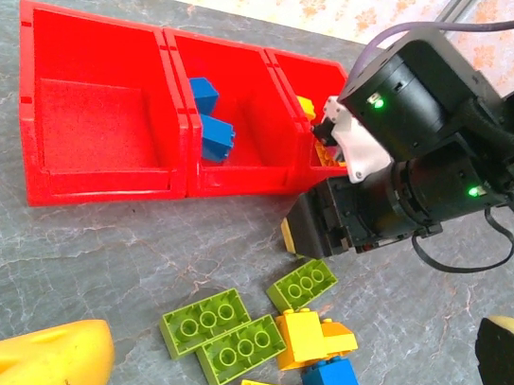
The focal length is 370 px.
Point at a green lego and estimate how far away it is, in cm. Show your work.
Pixel: (191, 325)
Opposite edges: (164, 339), (243, 305)
Size in pixels = √((243 − 164)² + (339 − 305)²) = 86 px
Actual size ≈ 6.6 cm
Distance = focal length × actual size ÷ size in pixels = 370 × 6.6 ÷ 86 = 28.4 cm
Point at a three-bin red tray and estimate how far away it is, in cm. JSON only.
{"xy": [112, 122], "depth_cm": 38.2}
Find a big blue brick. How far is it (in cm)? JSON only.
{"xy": [219, 134], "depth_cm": 39.0}
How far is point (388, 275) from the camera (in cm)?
43.1
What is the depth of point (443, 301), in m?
0.446
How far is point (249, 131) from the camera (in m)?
0.457
